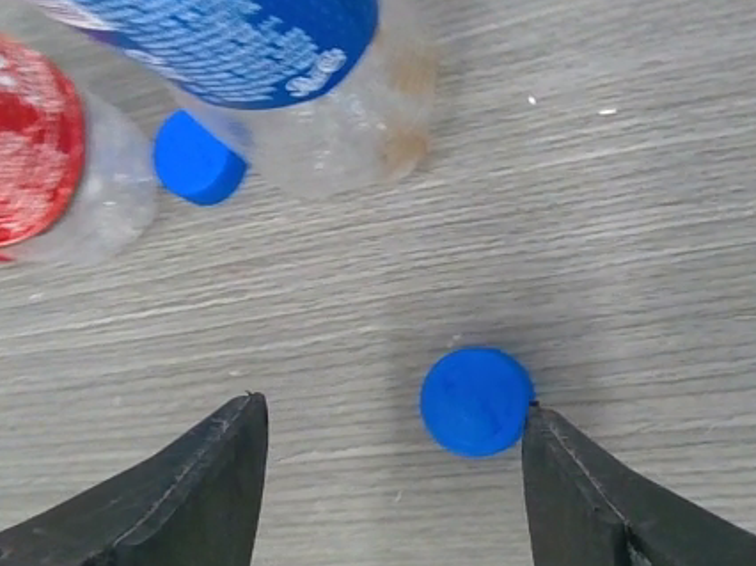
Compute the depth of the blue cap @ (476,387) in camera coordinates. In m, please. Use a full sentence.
The blue cap @ (476,387) has a depth from the camera of 0.21 metres.
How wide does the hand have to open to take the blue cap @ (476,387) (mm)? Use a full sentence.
Edge to edge, the blue cap @ (476,387) spans 29 millimetres.
